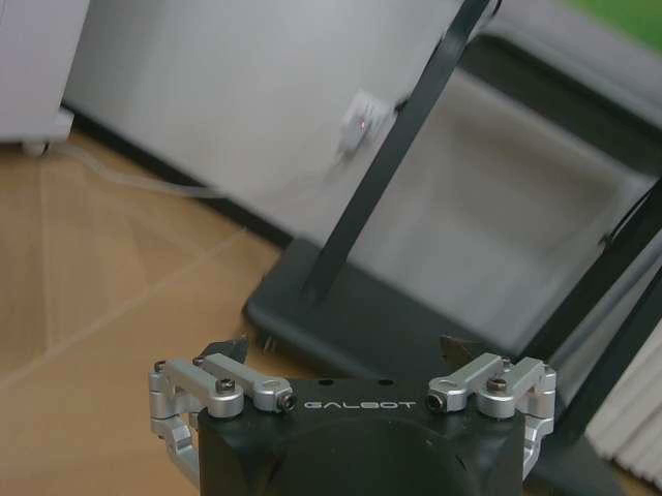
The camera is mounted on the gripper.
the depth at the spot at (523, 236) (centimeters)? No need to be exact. 94 centimeters.
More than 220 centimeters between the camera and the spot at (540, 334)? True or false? False.
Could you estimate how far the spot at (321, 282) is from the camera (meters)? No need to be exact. 0.69 meters.
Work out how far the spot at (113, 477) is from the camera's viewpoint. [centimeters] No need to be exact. 36 centimeters.
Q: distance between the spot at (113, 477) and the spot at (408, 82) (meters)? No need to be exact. 0.87 meters.
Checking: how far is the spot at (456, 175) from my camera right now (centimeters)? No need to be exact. 93 centimeters.
